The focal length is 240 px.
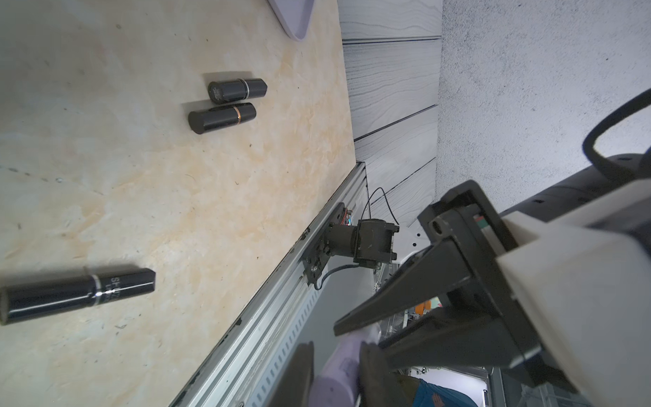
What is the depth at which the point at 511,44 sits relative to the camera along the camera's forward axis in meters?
0.54

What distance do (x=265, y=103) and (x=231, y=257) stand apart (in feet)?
0.64

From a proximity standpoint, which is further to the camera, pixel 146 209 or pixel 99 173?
pixel 146 209

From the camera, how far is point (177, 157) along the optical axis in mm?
224

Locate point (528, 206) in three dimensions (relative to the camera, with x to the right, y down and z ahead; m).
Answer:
(0.115, 0.002, 0.132)

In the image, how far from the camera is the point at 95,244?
172 mm

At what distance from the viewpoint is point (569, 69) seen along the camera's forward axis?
0.52 m

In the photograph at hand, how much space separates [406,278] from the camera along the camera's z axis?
119mm

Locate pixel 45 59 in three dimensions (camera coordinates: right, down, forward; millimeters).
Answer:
(-168, -81, 151)

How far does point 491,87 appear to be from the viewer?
590 mm

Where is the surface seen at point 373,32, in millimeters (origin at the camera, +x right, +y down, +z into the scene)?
(116, -381, 585)

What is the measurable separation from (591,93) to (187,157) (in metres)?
0.79

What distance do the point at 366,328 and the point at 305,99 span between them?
15.06 inches

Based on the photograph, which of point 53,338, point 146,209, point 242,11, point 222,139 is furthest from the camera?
point 242,11

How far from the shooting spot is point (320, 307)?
1.632 feet

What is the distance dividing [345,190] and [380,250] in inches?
7.60

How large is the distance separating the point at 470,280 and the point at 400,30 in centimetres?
63.3

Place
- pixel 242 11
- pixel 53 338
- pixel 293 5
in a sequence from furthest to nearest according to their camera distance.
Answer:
pixel 293 5
pixel 242 11
pixel 53 338

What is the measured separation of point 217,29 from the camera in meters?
0.26

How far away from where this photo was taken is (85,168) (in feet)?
0.55

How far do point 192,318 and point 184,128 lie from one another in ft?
0.58

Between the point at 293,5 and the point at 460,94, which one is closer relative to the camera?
the point at 293,5

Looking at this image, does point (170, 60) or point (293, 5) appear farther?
point (293, 5)
